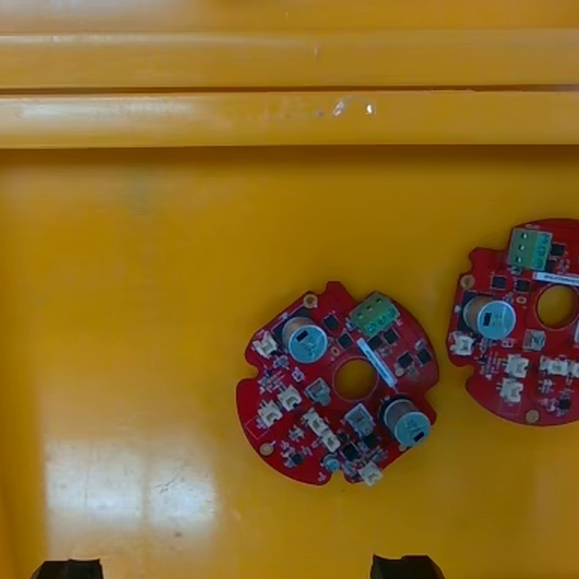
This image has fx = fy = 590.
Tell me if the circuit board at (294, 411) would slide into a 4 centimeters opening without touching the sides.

no

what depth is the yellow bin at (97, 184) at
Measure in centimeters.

23.9 centimeters

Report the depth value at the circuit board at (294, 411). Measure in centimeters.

25.8 centimeters

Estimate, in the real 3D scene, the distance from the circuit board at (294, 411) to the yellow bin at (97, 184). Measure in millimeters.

127 millimeters

